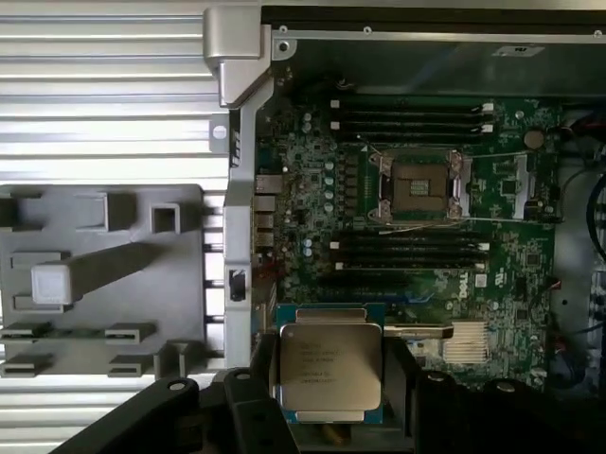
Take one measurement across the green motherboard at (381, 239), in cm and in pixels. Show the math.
Real size ≈ 29.0 cm
Edge pixels: (274, 237), (553, 243)
Size in the image = √((553 − 274)² + (243 − 237)²) = 279 px
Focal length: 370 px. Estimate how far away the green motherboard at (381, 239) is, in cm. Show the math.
Distance = focal length × real size / size in the image = 370 × 29.0 / 279 = 38.5 cm
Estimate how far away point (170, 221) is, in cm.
37.7
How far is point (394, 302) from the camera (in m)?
0.376
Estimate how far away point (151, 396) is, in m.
0.095
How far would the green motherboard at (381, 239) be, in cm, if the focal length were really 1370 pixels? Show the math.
Distance = focal length × real size / size in the image = 1370 × 29.0 / 279 = 142.4 cm
